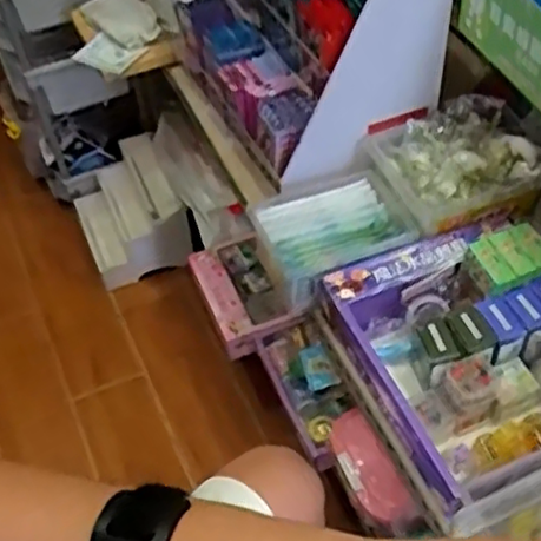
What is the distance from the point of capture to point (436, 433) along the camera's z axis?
796mm

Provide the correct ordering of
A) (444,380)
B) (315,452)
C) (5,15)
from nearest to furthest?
(444,380), (315,452), (5,15)

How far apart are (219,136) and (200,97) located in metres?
0.08

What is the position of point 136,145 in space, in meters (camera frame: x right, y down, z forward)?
(-0.279, -0.258, 1.625)

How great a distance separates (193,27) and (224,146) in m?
0.18

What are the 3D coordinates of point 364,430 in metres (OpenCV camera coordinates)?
(0.127, 0.216, 1.019)

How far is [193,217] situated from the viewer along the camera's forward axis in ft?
4.62

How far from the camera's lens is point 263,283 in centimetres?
130.9

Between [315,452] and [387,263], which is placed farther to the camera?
[315,452]

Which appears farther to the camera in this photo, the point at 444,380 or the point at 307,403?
the point at 307,403

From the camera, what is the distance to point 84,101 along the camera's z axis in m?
1.59

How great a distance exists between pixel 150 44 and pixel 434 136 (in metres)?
0.54

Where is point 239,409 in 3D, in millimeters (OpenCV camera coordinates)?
(-56, 257, 1400)

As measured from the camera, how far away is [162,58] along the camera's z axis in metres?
1.27

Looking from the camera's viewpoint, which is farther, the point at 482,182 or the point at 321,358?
the point at 321,358

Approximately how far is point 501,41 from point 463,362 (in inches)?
13.81

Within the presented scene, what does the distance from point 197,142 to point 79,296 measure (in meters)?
0.41

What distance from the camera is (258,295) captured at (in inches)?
51.38

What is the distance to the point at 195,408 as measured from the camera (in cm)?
143.6

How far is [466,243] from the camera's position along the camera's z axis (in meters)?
0.91

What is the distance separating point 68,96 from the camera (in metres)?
1.57

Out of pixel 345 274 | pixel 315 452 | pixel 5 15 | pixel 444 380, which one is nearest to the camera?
pixel 444 380

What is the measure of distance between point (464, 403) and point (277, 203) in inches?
13.45
